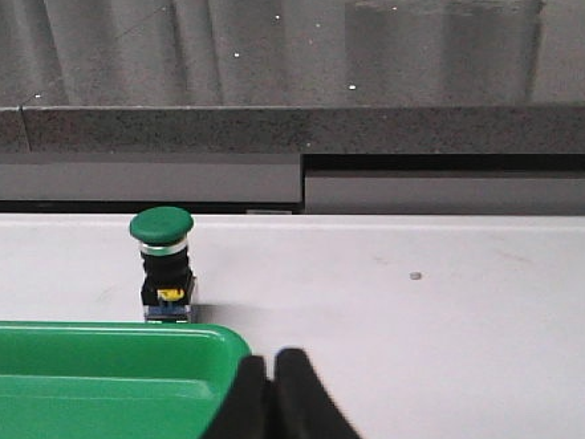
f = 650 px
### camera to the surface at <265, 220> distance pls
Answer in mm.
547 millimeters

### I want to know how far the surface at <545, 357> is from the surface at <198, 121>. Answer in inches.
11.8 inches

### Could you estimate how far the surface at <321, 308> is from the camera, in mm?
437 millimeters

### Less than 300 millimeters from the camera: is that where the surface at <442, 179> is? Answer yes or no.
no

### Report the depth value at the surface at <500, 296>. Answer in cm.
44.7 centimeters

